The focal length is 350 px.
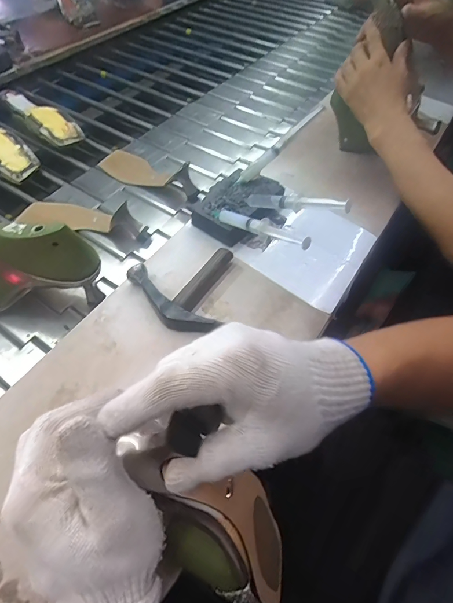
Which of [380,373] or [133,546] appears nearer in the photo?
[133,546]

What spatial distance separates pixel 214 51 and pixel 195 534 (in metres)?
1.276

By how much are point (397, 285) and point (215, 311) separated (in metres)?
0.773

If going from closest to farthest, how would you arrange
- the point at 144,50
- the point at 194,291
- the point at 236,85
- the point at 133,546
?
the point at 133,546, the point at 194,291, the point at 236,85, the point at 144,50

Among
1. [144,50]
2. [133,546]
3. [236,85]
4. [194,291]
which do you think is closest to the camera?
[133,546]

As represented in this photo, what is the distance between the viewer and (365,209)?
62.1 centimetres

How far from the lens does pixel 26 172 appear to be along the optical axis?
667 millimetres

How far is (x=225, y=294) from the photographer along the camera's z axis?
1.506 ft

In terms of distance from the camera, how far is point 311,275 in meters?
0.480

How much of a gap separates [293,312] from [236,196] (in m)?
0.200

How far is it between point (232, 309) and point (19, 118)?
0.631 m

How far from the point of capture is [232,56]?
1.059 metres

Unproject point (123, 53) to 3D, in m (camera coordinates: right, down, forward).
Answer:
(-0.309, -0.746, 1.049)

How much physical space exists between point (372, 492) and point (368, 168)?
498mm

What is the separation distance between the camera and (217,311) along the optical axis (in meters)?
0.443

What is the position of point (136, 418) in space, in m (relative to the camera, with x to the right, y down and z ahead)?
(-0.051, 0.066, 0.196)

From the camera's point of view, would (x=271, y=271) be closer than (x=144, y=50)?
Yes

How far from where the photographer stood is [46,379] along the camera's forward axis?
1.277ft

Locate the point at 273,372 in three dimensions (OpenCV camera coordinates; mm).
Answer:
(27, 42, 205)

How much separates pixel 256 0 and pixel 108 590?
1.905 metres

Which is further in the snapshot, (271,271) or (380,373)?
(271,271)

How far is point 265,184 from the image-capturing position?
1.759ft

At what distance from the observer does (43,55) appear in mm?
931
